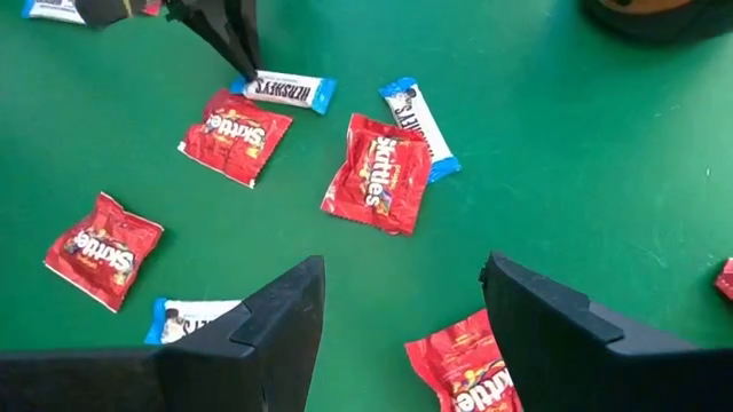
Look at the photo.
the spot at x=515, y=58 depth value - 31.7 cm.
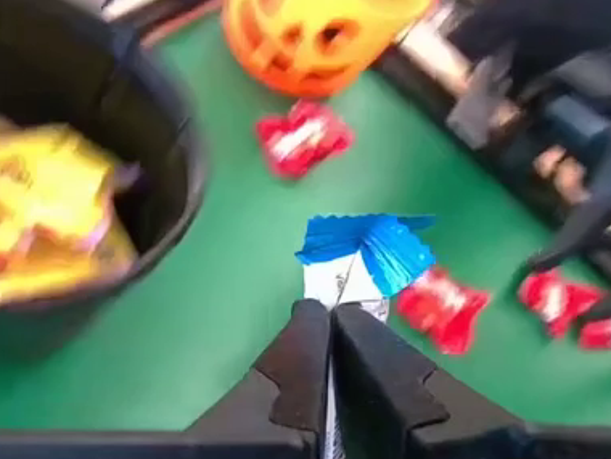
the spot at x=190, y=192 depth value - 23.8 cm.
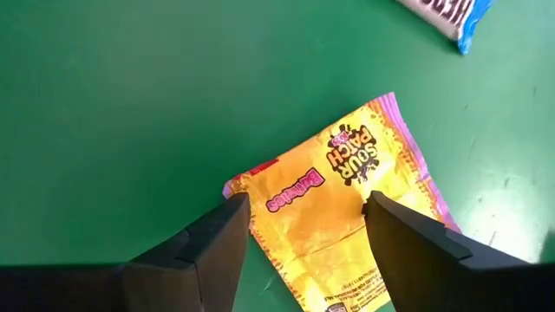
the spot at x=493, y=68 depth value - 14.0 cm.
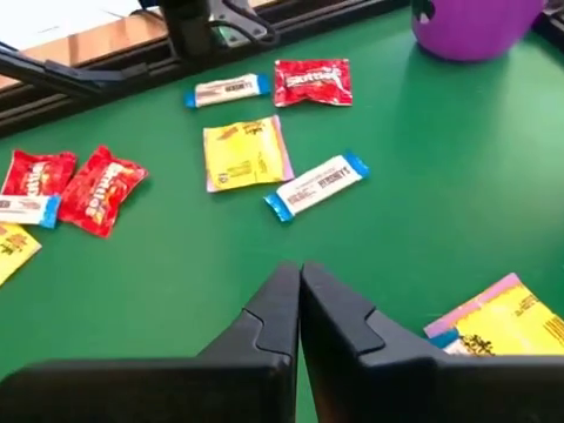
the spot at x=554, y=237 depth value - 30.6 cm.
